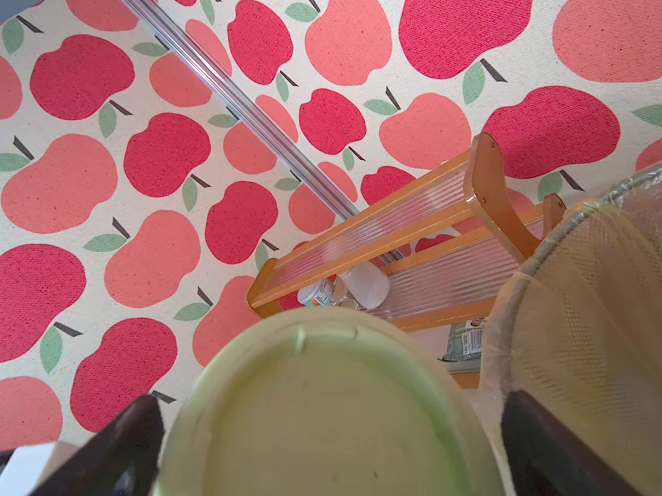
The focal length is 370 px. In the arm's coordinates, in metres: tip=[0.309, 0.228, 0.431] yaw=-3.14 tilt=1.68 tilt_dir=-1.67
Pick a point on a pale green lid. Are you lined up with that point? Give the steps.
Pale green lid: at (328, 446)
Where the gripper would land if lowered straight down: (329, 415)
Offset right in the picture ≈ -0.002 m
Offset up in the picture ≈ -0.006 m
Picture right, in the arm's axes = (cos(yaw), sin(yaw)) = (cos(-3.14), sin(-3.14)) = (-1.000, -0.002)
Picture up, in the arm's axes = (-sin(yaw), cos(yaw)) = (0.002, -1.000)
Move = offset right × picture right + offset up × picture up = -0.002 × (-1.000, -0.002) + (-0.006) × (0.002, -1.000) = (0.002, 0.006) m
Target = tip + move = (0.309, 0.228) + (0.002, 0.006) = (0.311, 0.234) m
Length of the move = √(0.002² + 0.006²) = 0.006 m
Lined up (within 0.02 m)? 0.006 < 0.02, so yes
